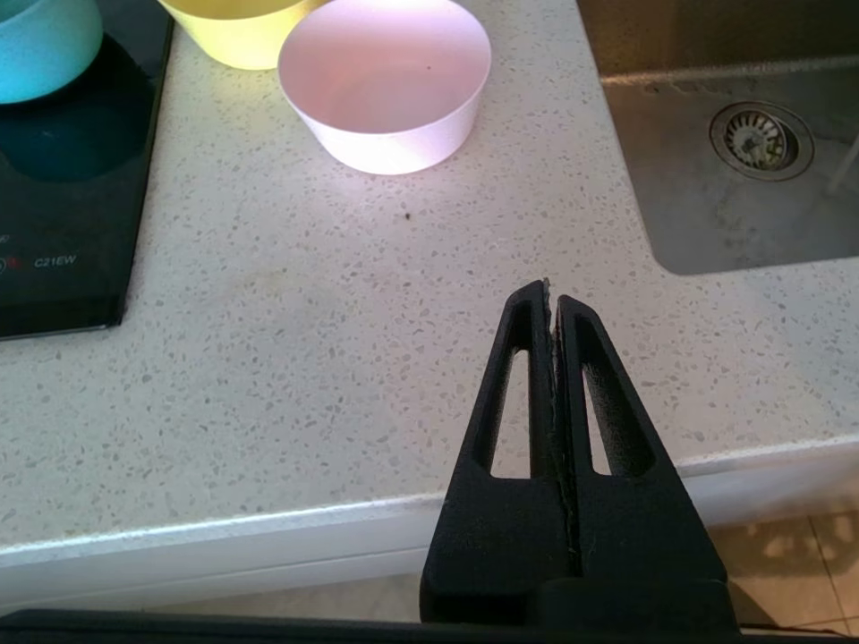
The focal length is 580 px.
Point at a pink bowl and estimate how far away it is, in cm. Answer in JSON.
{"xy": [386, 85], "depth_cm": 37.7}
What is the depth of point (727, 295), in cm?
30.8
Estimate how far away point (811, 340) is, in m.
0.297
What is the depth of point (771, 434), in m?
0.275
